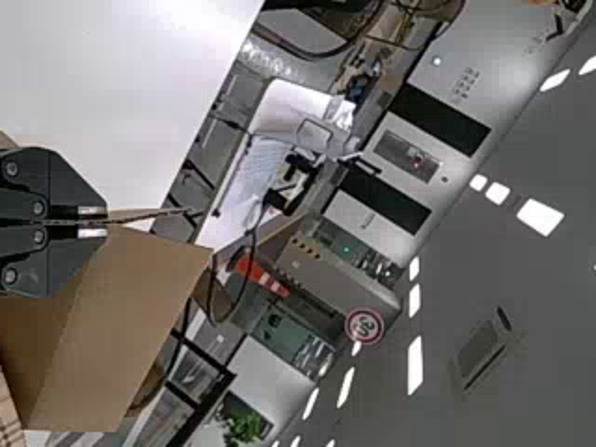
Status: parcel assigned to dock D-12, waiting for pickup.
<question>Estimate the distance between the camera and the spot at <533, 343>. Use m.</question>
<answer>3.36 meters</answer>
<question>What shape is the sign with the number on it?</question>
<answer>The sign is round.</answer>
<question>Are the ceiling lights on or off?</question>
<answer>The ceiling lights are on.</answer>
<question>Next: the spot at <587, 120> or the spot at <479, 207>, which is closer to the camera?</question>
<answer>the spot at <587, 120></answer>
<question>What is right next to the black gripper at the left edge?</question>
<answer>Brown cardboard is right next to the black gripper.</answer>
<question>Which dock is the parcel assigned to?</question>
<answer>Dock D-12.</answer>
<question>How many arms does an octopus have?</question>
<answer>An octopus has eight arms.</answer>
